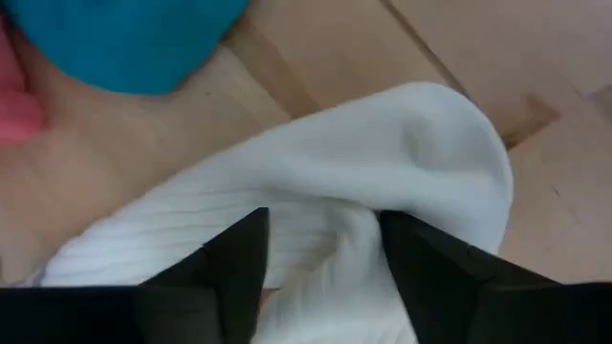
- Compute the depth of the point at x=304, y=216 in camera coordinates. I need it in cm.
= 10.5
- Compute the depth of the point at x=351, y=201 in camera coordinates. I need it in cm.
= 9.9
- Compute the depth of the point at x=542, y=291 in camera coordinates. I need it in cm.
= 4.4
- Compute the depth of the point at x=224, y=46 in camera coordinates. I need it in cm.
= 9.9
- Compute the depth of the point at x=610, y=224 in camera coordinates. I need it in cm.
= 9.2
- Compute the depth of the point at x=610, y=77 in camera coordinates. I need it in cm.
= 8.1
